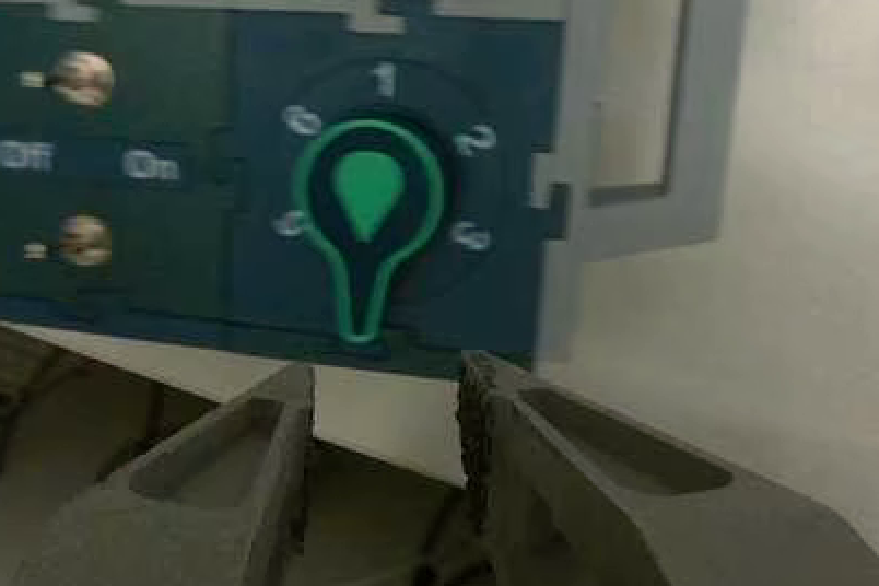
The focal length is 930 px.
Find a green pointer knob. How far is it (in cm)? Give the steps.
Pixel: (368, 171)
Edges: (316, 245), (444, 203)
Size in pixels = sqrt((444 - 316)^2 + (245 - 203)^2) = 135 px
True size: about 3.9 cm
Depth = focal length * true size / size in pixels = 930 * 3.9 / 135 = 26.9 cm
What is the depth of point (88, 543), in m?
0.079
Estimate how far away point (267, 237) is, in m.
0.292
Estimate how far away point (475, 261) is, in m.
0.276
